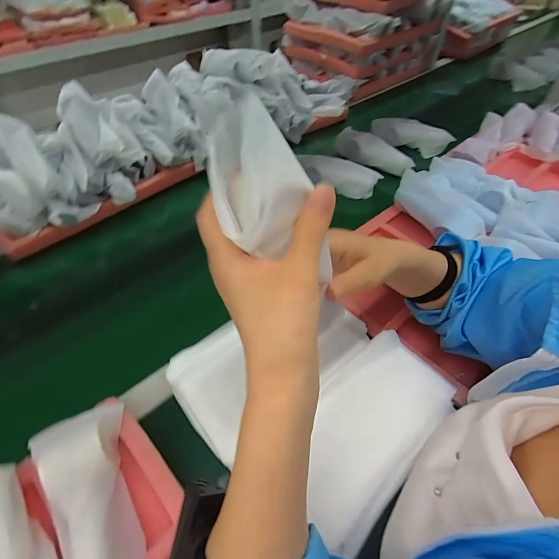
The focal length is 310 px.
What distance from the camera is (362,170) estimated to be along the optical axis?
67.8 centimetres

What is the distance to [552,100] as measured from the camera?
101.6 cm

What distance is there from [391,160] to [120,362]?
69.2 cm

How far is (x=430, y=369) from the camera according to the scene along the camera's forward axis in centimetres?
39.9

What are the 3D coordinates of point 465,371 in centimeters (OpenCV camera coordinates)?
(24.5, 12.2, 41.2)

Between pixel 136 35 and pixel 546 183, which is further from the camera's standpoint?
pixel 136 35

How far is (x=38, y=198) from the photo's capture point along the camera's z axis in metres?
0.551

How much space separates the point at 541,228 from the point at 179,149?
71.6 cm

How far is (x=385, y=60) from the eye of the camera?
1083 mm

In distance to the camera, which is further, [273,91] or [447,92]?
[447,92]

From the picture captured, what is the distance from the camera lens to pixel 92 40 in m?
1.838

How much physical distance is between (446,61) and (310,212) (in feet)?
5.296

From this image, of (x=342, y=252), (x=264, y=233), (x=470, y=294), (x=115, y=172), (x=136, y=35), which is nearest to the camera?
(x=264, y=233)

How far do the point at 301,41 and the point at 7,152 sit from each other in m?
0.923

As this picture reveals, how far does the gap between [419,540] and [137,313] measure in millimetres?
446

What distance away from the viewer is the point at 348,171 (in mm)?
680

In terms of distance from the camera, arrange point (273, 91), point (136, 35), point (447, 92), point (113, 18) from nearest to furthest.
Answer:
point (273, 91) → point (447, 92) → point (113, 18) → point (136, 35)

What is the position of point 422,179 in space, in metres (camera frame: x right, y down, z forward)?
(0.277, -0.193, 0.605)

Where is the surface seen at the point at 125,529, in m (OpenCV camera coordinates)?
(-0.142, 0.230, 0.288)

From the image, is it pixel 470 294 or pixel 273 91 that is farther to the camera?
pixel 273 91

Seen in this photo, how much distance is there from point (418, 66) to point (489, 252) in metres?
1.187

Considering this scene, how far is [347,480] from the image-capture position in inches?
12.71

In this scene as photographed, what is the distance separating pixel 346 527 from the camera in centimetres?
29.8
